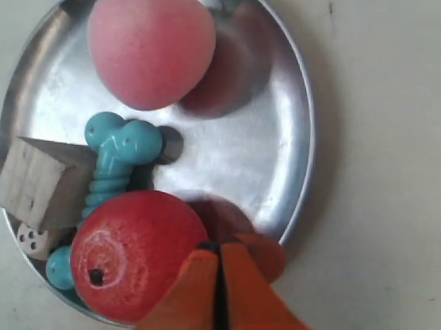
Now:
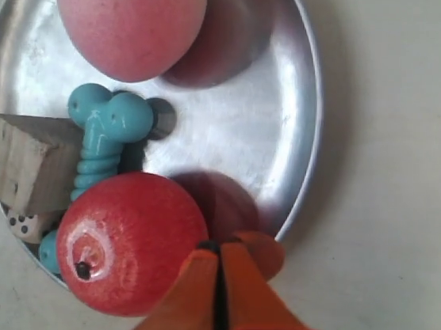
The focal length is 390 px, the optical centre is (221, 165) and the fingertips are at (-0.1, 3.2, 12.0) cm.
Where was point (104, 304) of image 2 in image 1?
[114, 309]
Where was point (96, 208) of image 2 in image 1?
[111, 218]
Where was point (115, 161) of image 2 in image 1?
[124, 182]
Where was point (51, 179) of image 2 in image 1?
[65, 197]
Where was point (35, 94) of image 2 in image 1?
[51, 121]
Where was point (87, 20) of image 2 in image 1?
[114, 56]
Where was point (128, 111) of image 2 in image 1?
[141, 135]
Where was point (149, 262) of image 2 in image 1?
[159, 268]
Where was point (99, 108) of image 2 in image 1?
[114, 133]
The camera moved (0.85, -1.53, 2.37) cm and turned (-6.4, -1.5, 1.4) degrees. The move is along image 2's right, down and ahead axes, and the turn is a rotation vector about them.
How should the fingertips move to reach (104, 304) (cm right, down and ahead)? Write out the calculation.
In image 1: (114, 309)
Lens distortion: small
Corrected for the turn = (114, 309) rotated by (6.4, 1.5, -1.4) degrees = (131, 263)
Parallax in y = 263 - 304 = -41 px
Pixels from centre = 263 - 165 = 98 px
Depth = (focal length * move down - pixels from centre * move ahead) / parallax = (390 * (-1.53) - 98 * 2.37) / (-41) = (-596.7 - 232.26) / (-41) = -828.96 / (-41) = 20.2 cm
Right of the camera = (x - centre x) * depth / focal length = (104 - 221) * 20.2 / 390 = -6.1 cm
Down from the camera = (y - centre y) * depth / focal length = (304 - 165) * 20.2 / 390 = 7.2 cm
From the fingertips = (right, down, depth) - fingertips = (-6.1, 7.2, 20.2) - (-0.1, 3.2, 12.0) = (-6.0, 4.0, 8.2) cm
Between the fingers? no
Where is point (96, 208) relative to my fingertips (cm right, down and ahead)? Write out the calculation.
In image 1: (111, 218)
Lens distortion: small
Corrected for the turn = (111, 218) rotated by (6.4, 1.5, -1.4) degrees = (124, 176)
Parallax in y = 176 - 208 = -32 px
Pixels from centre = 176 - 165 = 11 px
Depth = (focal length * move down - pixels from centre * move ahead) / parallax = (390 * (-1.53) - 11 * 2.37) / (-32) = (-596.7 - 26.07) / (-32) = -622.77 / (-32) = 19.5 cm
Right of the camera = (x - centre x) * depth / focal length = (96 - 221) * 19.5 / 390 = -6.2 cm
Down from the camera = (y - centre y) * depth / focal length = (208 - 165) * 19.5 / 390 = 2.1 cm
From the fingertips = (right, down, depth) - fingertips = (-6.2, 2.1, 19.5) - (-0.1, 3.2, 12.0) = (-6.1, -1.1, 7.5) cm
Between the fingers? no
